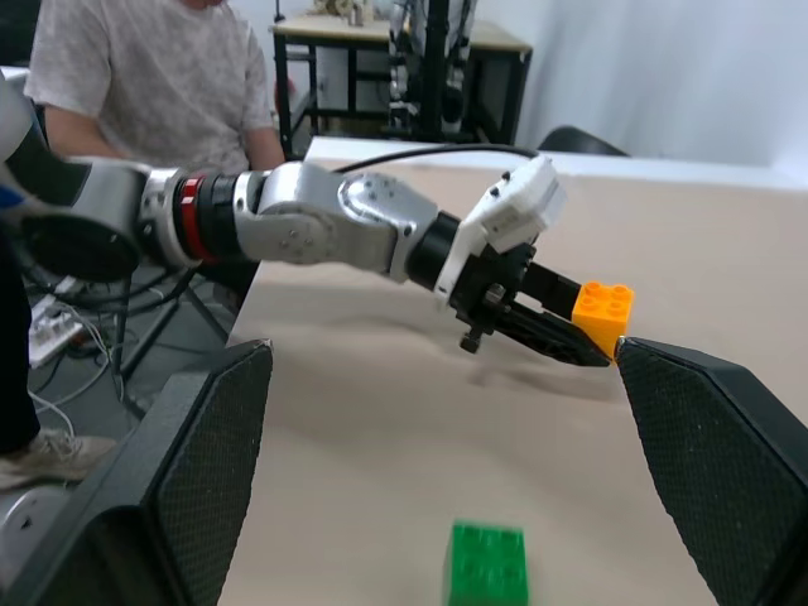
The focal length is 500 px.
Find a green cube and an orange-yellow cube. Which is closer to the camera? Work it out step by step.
Green cube: at (487, 566), depth ≈ 19.5 cm
Orange-yellow cube: at (604, 312), depth ≈ 32.1 cm
Depths: 19.5 < 32.1
Closer to the camera: green cube
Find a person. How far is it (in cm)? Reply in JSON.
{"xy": [163, 77], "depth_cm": 95.2}
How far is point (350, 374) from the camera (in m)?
0.34
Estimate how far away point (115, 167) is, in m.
0.32
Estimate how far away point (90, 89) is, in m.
0.90
